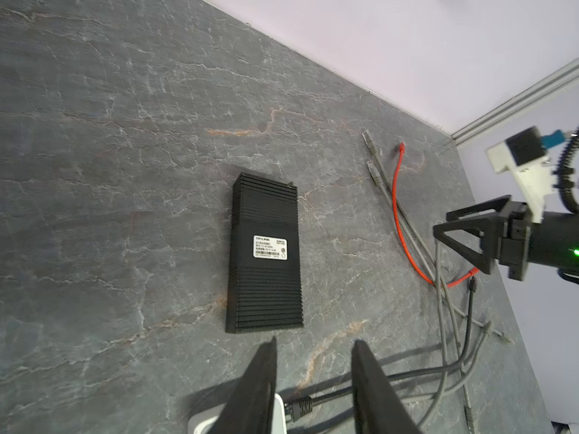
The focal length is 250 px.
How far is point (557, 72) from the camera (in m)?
0.59
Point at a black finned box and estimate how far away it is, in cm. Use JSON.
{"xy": [265, 304], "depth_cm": 22.1}
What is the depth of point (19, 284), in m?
0.16
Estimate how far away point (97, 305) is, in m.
0.18
